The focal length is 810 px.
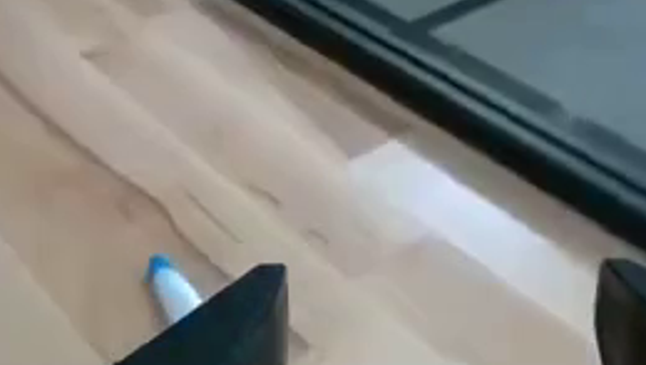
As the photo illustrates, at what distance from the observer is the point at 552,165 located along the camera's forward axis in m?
0.338

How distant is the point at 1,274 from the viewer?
0.314m

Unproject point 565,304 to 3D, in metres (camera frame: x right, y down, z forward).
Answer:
(0.090, 0.045, 0.293)

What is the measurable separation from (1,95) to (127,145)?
0.080 metres

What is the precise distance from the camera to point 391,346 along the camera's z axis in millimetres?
282

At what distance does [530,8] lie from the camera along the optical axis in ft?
7.356

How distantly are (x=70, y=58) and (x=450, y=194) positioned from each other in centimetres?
21.8

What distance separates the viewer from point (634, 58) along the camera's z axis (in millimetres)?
2039

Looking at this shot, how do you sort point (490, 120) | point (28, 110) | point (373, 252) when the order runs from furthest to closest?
point (28, 110) → point (490, 120) → point (373, 252)

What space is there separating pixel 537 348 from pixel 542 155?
0.313 ft

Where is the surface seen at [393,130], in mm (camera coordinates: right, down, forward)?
(34, -25, 378)

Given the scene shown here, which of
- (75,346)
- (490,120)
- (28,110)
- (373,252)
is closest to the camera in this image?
(75,346)

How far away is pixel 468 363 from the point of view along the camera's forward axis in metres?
0.275

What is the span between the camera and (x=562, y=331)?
28.4 cm

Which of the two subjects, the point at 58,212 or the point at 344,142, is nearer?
the point at 58,212

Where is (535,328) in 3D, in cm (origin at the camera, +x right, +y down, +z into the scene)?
(7.6, 5.2, 28.6)

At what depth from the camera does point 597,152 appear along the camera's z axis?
341 millimetres

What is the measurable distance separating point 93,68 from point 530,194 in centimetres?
23.1

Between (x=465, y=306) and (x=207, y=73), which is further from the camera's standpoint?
(x=207, y=73)

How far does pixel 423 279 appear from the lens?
1.002ft

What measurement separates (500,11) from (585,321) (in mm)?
2054

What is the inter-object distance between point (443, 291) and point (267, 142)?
0.380 feet

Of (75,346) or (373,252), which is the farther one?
(373,252)
